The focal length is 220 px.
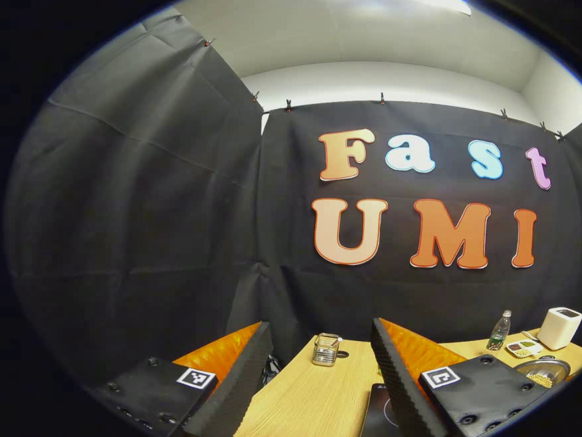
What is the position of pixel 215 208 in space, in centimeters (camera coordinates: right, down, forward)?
(-29.8, -4.8, 79.8)

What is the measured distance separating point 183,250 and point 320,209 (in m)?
0.61

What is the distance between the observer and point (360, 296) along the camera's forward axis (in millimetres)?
812

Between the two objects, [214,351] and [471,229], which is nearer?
[214,351]

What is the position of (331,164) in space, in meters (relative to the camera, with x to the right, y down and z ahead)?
(0.193, -0.304, 1.000)

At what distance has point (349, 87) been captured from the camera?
1.22 meters

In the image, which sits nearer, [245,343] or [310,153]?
[245,343]

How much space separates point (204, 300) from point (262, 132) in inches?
40.54

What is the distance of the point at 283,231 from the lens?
102.5 cm

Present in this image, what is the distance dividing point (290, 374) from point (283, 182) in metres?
0.95

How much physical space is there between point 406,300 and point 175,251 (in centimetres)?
89.4

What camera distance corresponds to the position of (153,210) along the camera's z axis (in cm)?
52.9

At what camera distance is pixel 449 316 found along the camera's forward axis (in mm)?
631

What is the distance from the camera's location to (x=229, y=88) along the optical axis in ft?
2.75

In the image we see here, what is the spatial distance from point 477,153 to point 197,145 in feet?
4.12

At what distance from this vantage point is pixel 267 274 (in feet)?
3.10

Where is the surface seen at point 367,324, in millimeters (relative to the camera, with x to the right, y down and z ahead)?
(320, 520, 774)

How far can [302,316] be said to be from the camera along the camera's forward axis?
3.042 ft

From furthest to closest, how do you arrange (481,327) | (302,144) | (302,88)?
1. (302,88)
2. (302,144)
3. (481,327)

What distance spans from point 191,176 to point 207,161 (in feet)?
0.39

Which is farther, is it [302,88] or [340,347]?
[302,88]

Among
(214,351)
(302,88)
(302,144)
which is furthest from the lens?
(302,88)

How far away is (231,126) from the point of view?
2.926 feet
